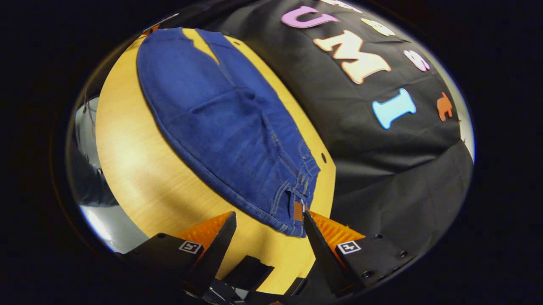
Operator: How far into the scene is the jeans at (220,119), counting from the camera?
Robot: about 8.3in
Operator: Looking at this photo, is point (348,151) or point (340,199) farther from where the picture was taken?
Robot: point (340,199)
Operator: Find the distance between point (174,209) and the camera.
Robot: about 4.4in
Operator: depth of point (284,128)
Robot: about 15.2in
